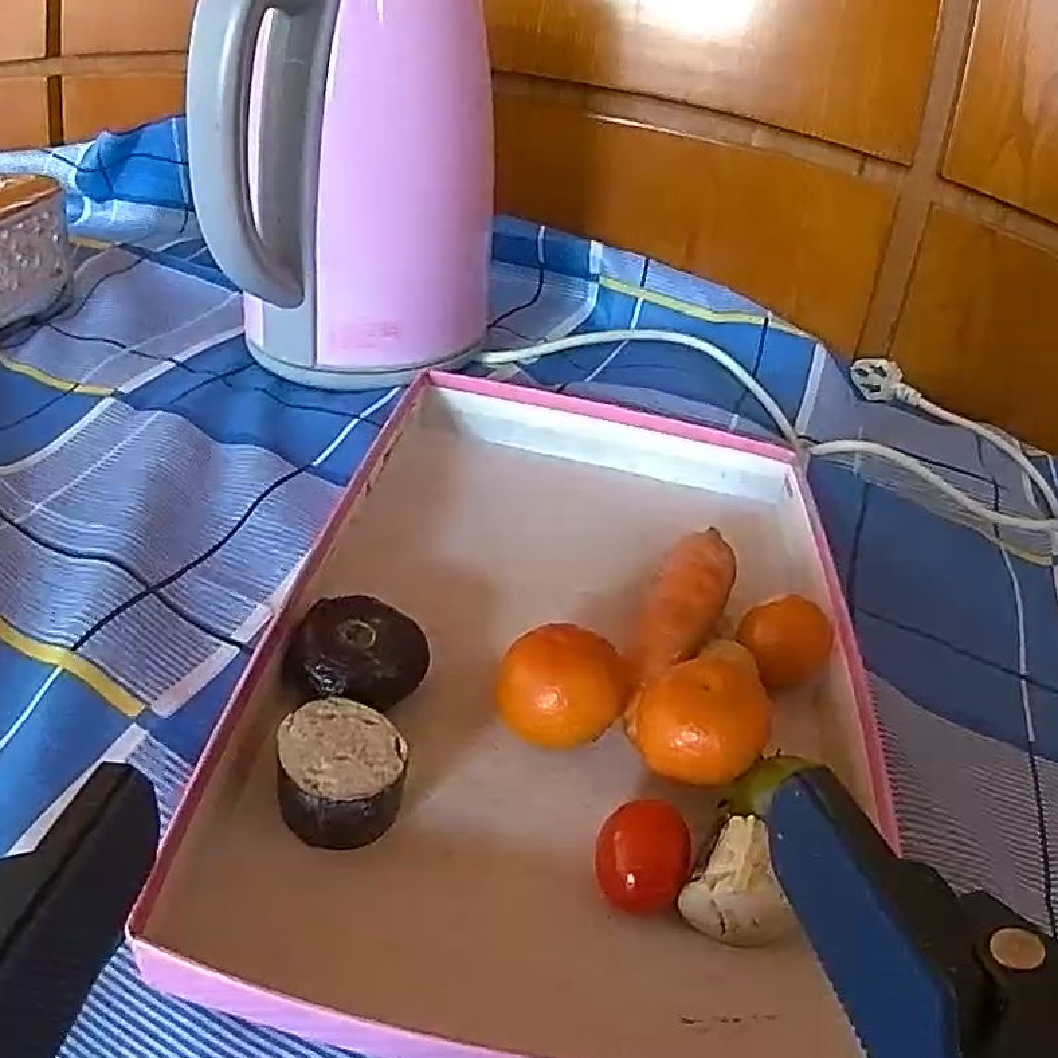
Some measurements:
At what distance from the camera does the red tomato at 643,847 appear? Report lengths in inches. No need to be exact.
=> 8 inches
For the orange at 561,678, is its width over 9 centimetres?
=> No
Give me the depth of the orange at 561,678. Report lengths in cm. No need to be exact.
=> 24 centimetres
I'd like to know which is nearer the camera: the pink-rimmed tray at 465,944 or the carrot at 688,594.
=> The pink-rimmed tray
